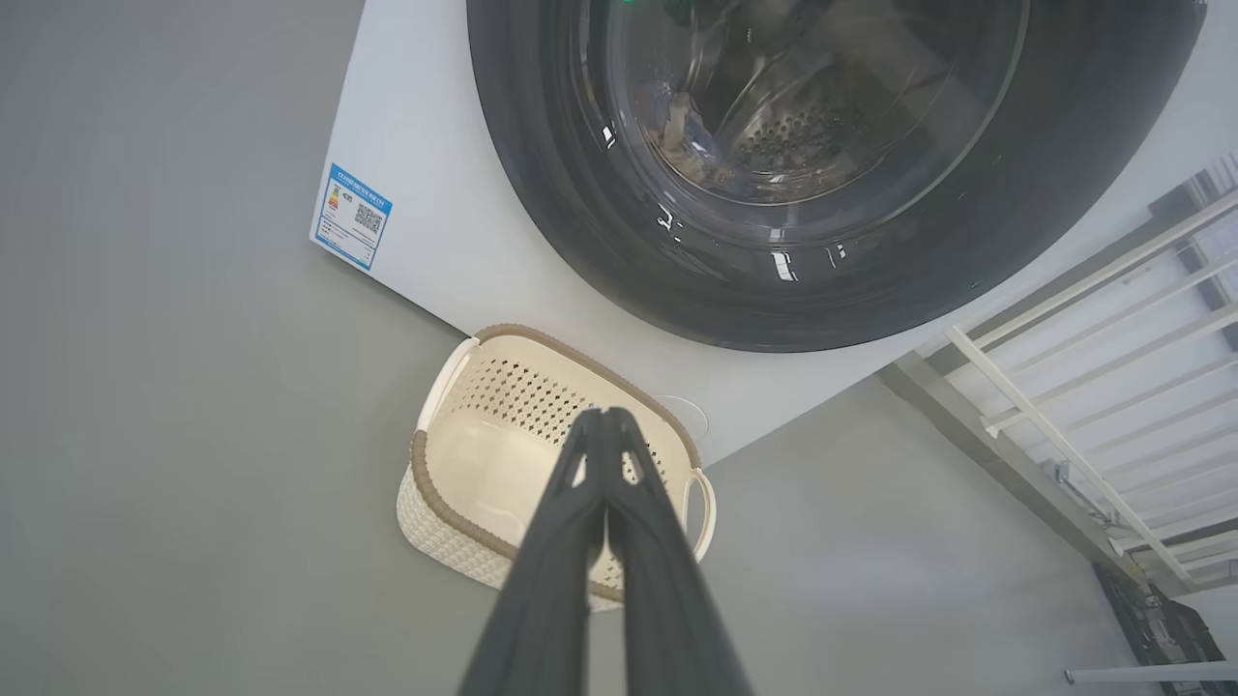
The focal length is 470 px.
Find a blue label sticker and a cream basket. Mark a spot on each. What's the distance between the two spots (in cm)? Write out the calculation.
Blue label sticker: pixel (354, 211), depth: about 46.1 cm
Cream basket: pixel (517, 383), depth: about 50.1 cm
Difference in the image plane: about 23.3 cm
Depth difference = 50.1 - 46.1 = 4.0 cm
Straight-line distance = sqrt(difference in the image plane^2 + depth difference^2) = sqrt(23.3^2 + 4.0^2) = 23.6 cm
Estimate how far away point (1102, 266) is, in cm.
111.1
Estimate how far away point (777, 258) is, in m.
0.400
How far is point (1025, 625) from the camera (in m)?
1.047
